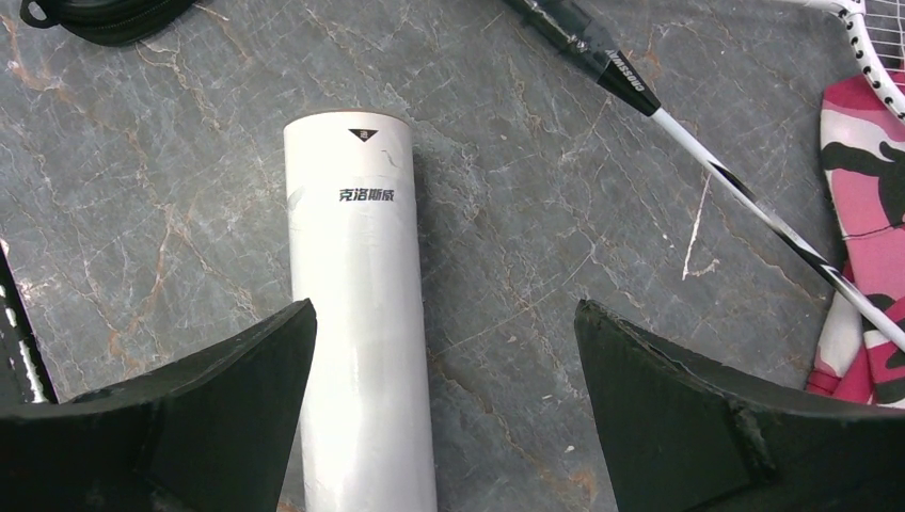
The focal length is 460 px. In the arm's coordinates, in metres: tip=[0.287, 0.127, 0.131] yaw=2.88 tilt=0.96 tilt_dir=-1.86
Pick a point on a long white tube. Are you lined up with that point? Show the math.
Long white tube: at (358, 320)
Spot straight below the gripper: (437, 301)
Offset right in the picture ≈ -0.037 m
Offset up in the picture ≈ -0.008 m
Picture right, in the arm's axes = (cos(yaw), sin(yaw)) = (cos(2.88), sin(2.88)) = (-0.966, 0.259)
Picture up, in the arm's axes = (-sin(yaw), cos(yaw)) = (-0.259, -0.966)
Move = offset right × picture right + offset up × picture up = -0.037 × (-0.966, 0.259) + (-0.008) × (-0.259, -0.966) = (0.038, -0.002) m
New position = tip + move = (0.287, 0.127) + (0.038, -0.002) = (0.325, 0.125) m
Distance to move = √(0.038² + (-0.002)²) = 0.038 m
Lined up (within 0.02 m)? 0.038 ≥ 0.02, so no
